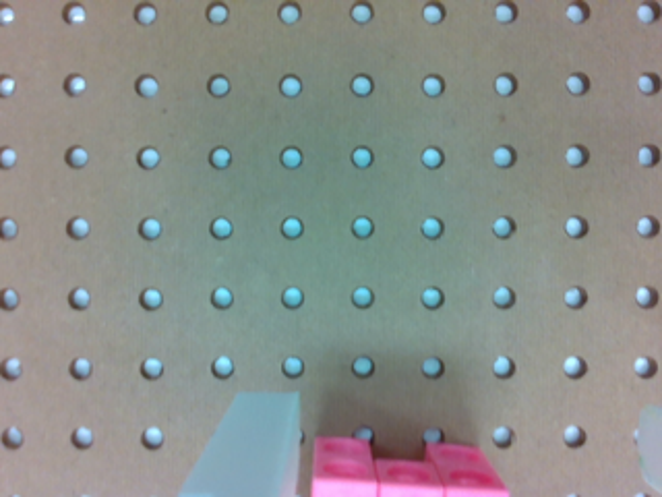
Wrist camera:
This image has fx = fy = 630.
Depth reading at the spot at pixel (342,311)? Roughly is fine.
21 cm
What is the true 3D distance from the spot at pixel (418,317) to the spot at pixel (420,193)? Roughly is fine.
4 cm
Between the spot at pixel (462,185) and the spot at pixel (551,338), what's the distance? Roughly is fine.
6 cm
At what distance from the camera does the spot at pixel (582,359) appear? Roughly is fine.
21 cm
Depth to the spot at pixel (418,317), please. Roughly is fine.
21 cm
